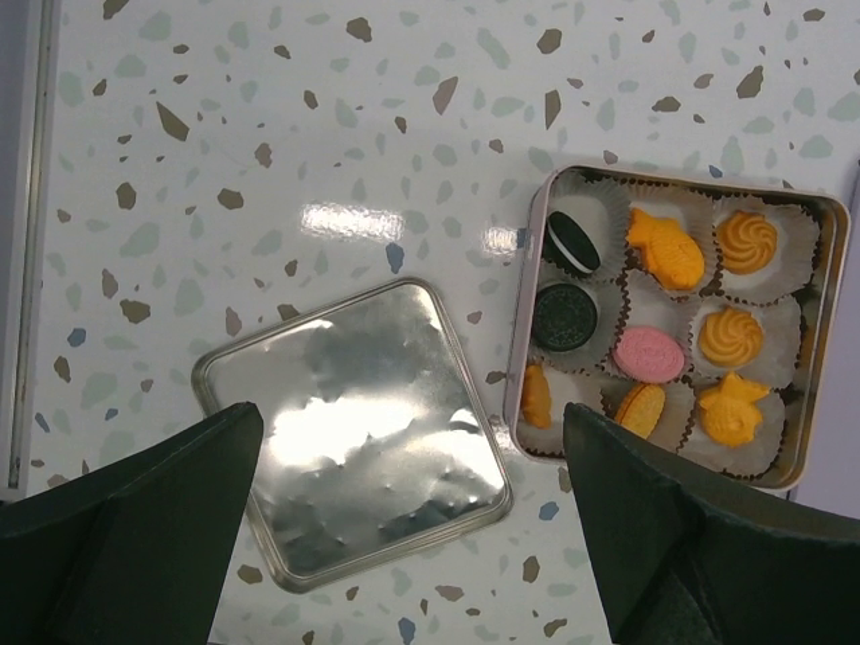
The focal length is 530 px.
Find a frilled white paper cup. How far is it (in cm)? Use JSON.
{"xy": [786, 272], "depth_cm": 34.3}
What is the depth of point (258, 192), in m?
0.367
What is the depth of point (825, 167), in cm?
35.6
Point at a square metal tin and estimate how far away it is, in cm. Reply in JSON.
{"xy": [380, 464], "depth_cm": 37.6}
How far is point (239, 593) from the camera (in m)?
0.385
